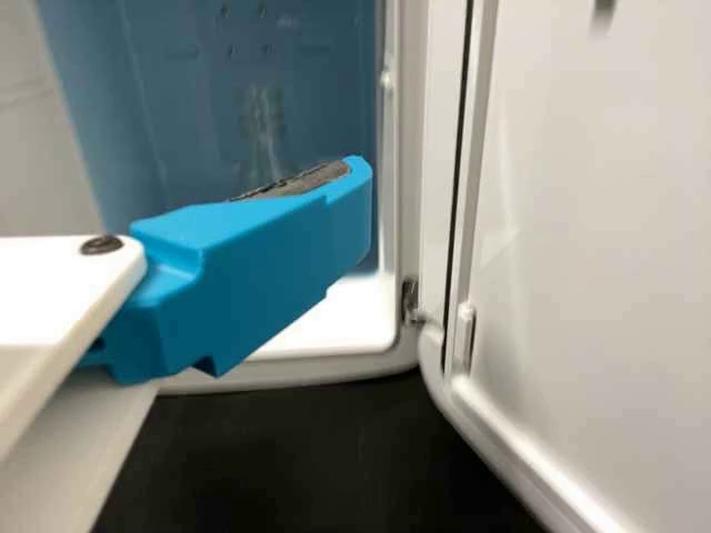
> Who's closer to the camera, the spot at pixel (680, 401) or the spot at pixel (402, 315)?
the spot at pixel (680, 401)
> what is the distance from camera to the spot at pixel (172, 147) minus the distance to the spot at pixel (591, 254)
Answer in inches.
10.8 in
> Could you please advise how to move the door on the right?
Swing it gently on its hinge.
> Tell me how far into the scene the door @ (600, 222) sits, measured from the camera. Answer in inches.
6.7 in
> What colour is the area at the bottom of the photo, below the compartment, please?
Black
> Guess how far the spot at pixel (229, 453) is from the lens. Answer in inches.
11.3 in
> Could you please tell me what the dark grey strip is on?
The dark grey strip is on the blue gripper finger.
